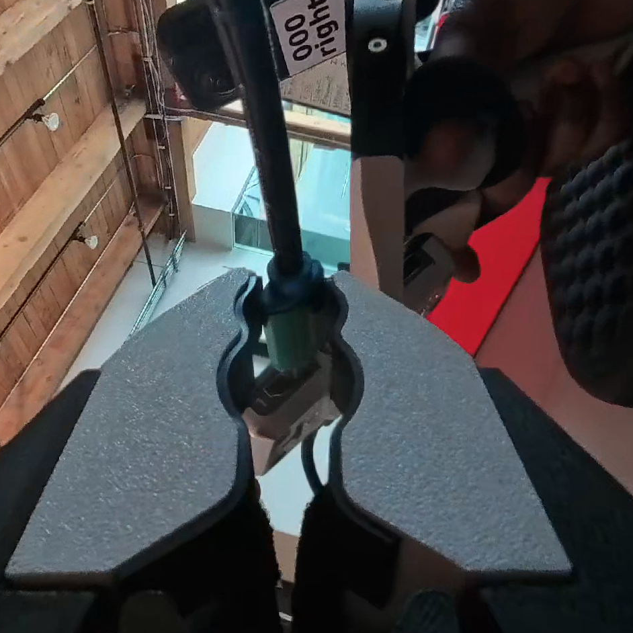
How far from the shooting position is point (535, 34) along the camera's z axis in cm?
19.0

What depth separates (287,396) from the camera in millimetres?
157

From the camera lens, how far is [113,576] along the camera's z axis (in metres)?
0.061

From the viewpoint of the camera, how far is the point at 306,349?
0.132m

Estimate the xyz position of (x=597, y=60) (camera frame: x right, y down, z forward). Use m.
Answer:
(0.098, -0.090, 0.196)

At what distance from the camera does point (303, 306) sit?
4.88 inches

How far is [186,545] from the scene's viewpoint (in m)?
0.066

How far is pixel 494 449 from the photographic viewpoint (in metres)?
0.080

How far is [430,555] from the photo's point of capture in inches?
2.57

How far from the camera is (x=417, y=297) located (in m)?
0.185
